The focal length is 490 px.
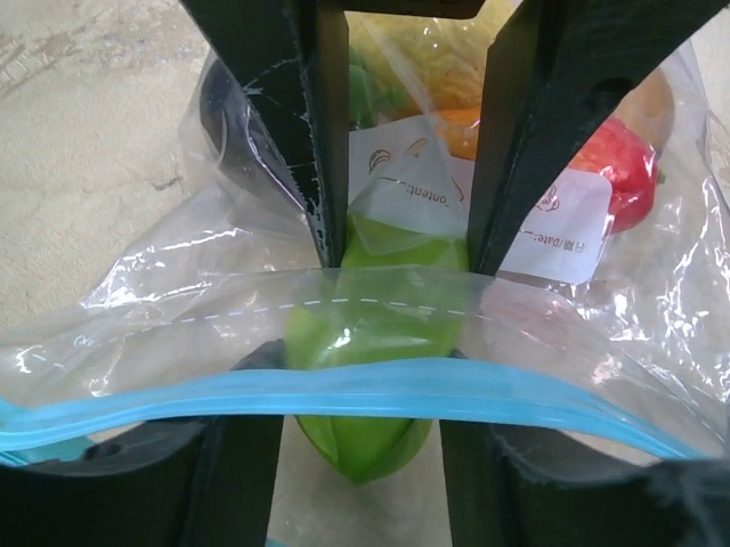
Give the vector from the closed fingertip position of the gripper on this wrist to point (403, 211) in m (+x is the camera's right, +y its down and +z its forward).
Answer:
(0.012, -0.045, 0.008)

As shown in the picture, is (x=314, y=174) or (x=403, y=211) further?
(x=403, y=211)

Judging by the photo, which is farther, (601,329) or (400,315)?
(601,329)

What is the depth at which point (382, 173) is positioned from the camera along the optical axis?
0.161 metres

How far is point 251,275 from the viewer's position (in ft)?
0.658

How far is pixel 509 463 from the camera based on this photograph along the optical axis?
66 mm

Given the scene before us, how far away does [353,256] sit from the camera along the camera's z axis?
0.144m

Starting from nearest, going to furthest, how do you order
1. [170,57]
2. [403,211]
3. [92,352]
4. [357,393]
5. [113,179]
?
1. [357,393]
2. [403,211]
3. [92,352]
4. [113,179]
5. [170,57]

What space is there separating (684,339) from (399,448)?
14.7 cm

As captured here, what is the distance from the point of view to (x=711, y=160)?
25.2cm

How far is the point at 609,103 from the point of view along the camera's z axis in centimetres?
9.1

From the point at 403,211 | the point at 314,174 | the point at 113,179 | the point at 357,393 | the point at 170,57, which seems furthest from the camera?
the point at 170,57

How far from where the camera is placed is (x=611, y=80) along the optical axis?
8.5cm

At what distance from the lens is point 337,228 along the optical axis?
0.135 m

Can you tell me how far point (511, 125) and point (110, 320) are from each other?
163 mm

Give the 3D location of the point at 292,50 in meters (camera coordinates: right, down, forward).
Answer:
(-0.013, -0.039, 0.087)

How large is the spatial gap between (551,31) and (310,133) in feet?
0.166

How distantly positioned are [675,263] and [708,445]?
81mm

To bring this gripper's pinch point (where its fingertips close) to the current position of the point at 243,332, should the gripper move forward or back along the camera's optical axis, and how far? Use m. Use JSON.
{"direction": "forward", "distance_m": 0.036}

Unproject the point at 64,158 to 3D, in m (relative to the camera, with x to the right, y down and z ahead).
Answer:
(-0.138, -0.053, 0.232)

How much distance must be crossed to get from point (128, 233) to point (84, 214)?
0.022m

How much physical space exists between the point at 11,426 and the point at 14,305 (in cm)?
11.1

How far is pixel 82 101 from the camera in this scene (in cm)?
25.0

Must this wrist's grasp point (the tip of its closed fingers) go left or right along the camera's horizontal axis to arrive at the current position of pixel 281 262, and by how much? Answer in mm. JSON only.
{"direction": "left", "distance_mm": 34}

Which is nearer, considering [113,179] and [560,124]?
[560,124]

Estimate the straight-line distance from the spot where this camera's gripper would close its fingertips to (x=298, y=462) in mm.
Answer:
51

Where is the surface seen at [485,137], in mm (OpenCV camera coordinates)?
(32, -36, 129)
